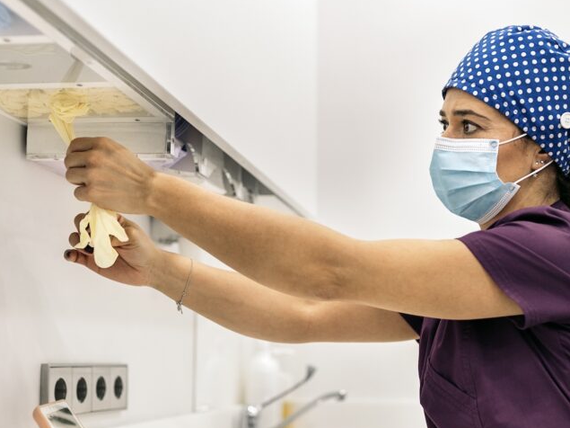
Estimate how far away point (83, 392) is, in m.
1.427
